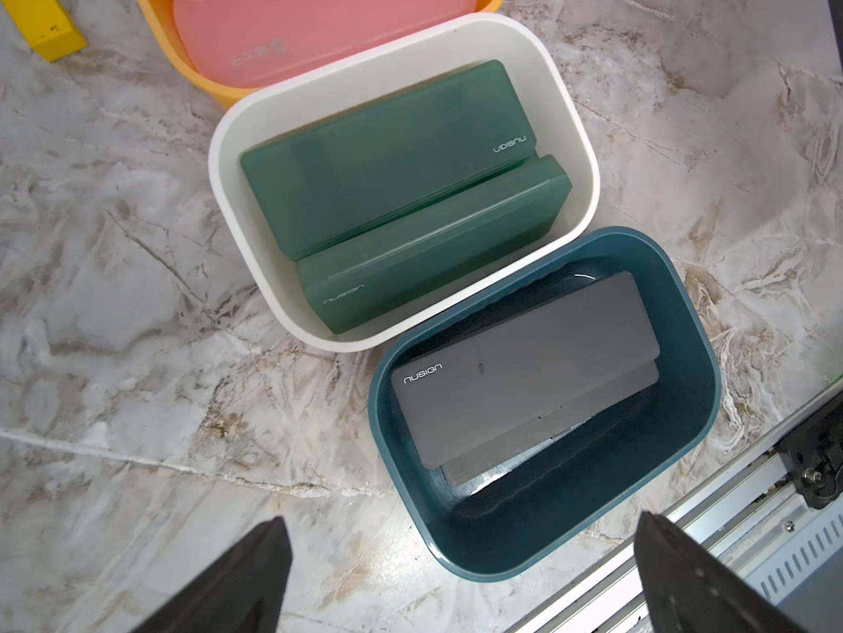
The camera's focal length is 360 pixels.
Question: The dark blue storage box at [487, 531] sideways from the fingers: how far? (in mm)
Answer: Right 19 millimetres

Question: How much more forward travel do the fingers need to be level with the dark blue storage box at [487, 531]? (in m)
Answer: Roughly 0.117 metres

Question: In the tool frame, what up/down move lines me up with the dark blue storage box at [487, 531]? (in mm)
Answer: Down 160 millimetres

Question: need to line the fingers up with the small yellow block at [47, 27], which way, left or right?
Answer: Left

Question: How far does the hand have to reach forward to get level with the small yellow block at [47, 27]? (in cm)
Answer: Roughly 25.2 centimetres

